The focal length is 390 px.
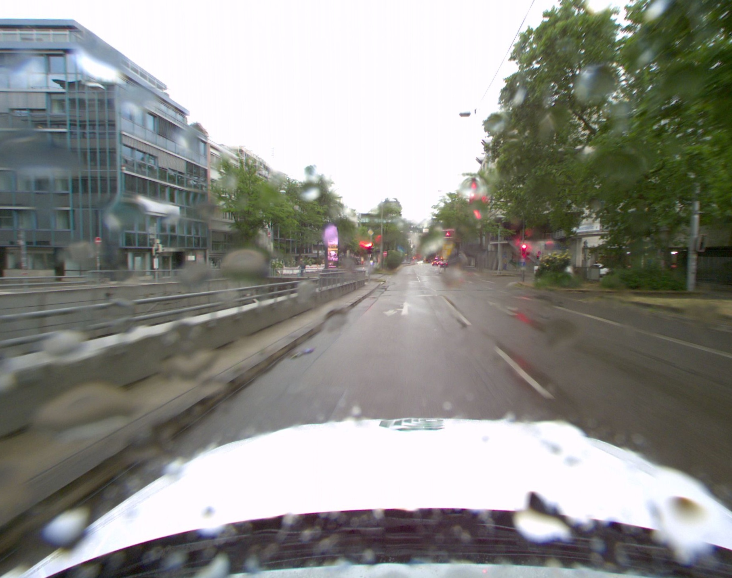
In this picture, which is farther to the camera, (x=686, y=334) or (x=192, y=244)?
(x=192, y=244)

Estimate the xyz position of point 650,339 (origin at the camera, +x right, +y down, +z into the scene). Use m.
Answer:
(5.95, 1.05, 7.66)

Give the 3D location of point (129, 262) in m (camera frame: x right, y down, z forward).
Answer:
(-20.19, -2.37, 36.10)

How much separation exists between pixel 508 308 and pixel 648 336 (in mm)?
5709

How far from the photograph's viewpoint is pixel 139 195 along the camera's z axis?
120 ft

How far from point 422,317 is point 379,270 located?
48299 mm

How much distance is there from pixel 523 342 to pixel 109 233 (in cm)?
3585

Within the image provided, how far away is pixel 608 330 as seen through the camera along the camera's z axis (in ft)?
29.2

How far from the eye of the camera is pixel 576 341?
775 centimetres

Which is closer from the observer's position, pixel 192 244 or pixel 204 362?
pixel 204 362

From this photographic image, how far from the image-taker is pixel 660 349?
6.81 m

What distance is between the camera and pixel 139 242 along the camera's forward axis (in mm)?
36385

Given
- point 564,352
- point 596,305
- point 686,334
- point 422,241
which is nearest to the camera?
point 564,352

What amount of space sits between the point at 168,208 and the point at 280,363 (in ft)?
126

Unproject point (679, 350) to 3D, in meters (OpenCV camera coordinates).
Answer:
(5.78, 1.13, 6.72)

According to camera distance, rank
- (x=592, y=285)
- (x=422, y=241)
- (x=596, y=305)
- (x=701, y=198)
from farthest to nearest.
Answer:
(x=422, y=241) > (x=592, y=285) > (x=701, y=198) > (x=596, y=305)

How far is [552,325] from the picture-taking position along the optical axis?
9984 millimetres

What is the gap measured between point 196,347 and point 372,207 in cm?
6016

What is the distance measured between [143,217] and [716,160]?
40917 mm

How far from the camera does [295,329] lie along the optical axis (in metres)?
9.01

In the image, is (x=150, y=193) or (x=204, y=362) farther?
(x=150, y=193)

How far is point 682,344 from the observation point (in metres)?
7.11

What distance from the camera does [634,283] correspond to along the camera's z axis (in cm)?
2030
